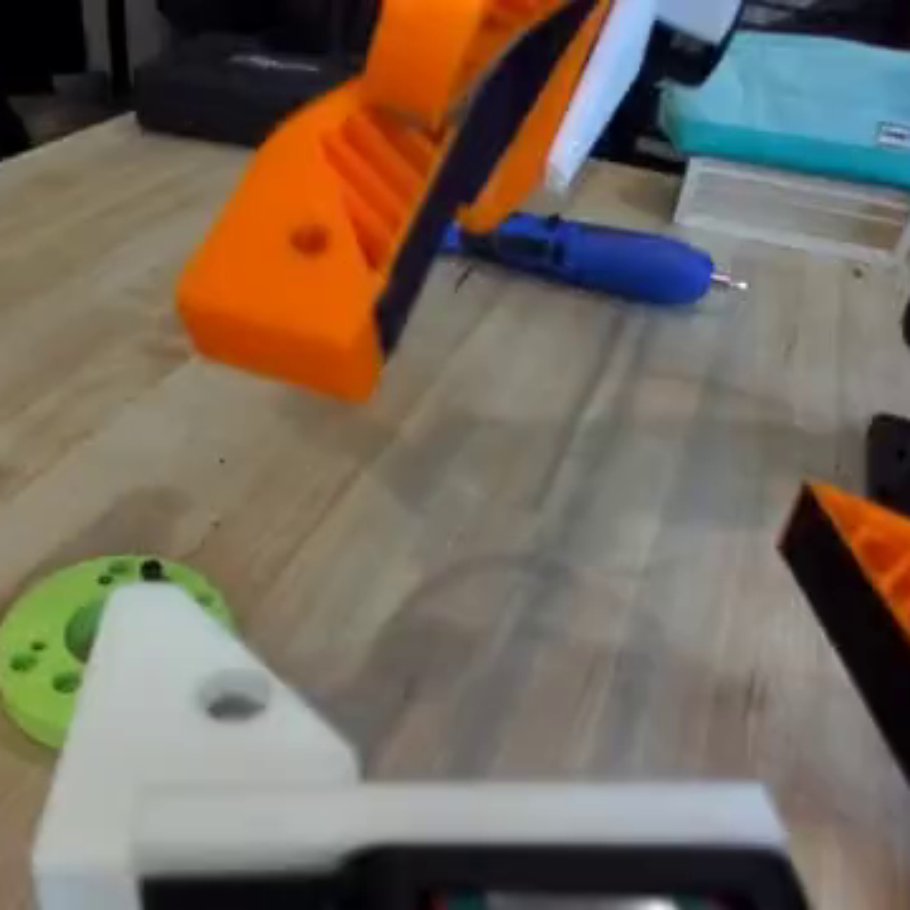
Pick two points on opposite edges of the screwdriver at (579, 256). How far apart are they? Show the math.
Real size: about 4.4 cm
Endpoints: (574, 286), (585, 224)
Apparent size = sqrt((585 - 574)^2 + (286 - 224)^2) = 63 px
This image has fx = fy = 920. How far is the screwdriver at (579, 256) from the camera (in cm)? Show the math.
Distance from the camera = focal length * real size / apparent size = 920 * 4.4 / 63 = 64.3 cm
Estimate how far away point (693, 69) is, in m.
0.270
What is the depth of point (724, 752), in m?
0.353
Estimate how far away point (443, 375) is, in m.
0.562
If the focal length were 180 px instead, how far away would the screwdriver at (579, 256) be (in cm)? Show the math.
Distance from the camera = focal length * real size / apparent size = 180 * 4.4 / 63 = 12.6 cm
